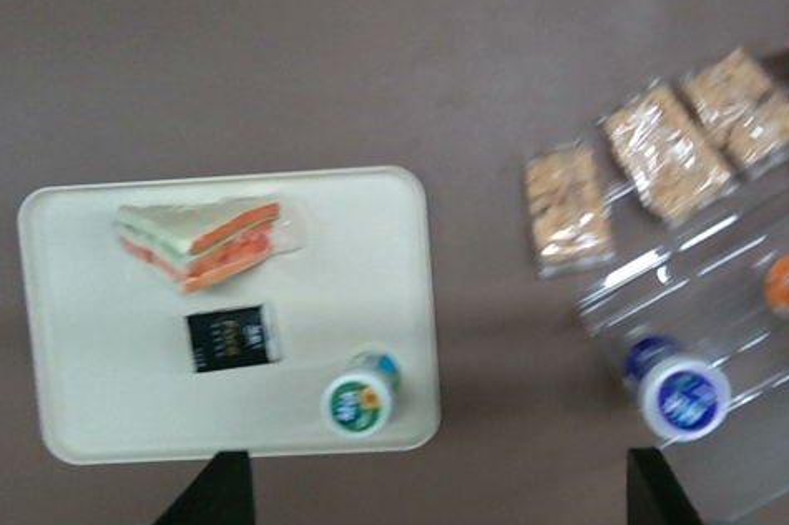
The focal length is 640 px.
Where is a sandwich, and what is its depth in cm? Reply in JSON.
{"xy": [200, 243], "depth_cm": 50.5}
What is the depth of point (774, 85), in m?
0.546
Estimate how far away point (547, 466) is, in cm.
61.3
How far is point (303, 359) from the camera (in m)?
0.607
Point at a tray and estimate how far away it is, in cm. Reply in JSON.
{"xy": [122, 392], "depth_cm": 61.2}
